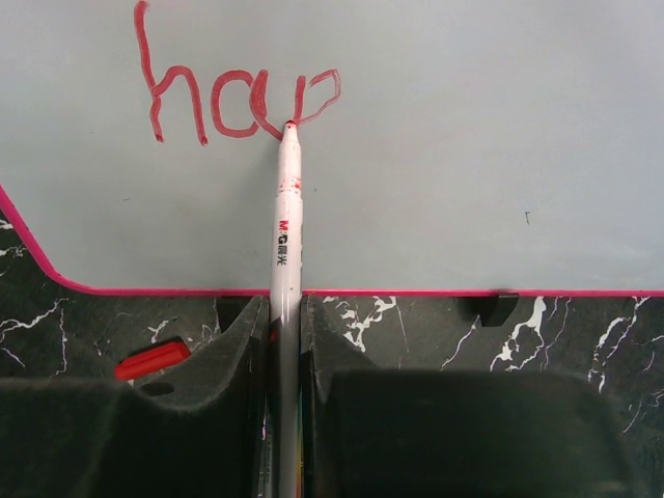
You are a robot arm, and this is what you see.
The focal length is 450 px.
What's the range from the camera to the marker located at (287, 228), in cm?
The distance between the lens and the marker located at (287, 228) is 14.9 centimeters.
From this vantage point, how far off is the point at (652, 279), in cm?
The estimated depth of the point at (652, 279) from the camera is 26.8 centimeters.
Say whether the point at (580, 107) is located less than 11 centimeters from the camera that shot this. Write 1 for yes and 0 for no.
0
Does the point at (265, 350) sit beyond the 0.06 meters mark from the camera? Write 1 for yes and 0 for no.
1
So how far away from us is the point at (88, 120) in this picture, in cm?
Looking through the camera, the point at (88, 120) is about 15.6 centimeters away.
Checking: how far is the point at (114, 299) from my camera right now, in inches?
The estimated depth of the point at (114, 299) from the camera is 10.3 inches.
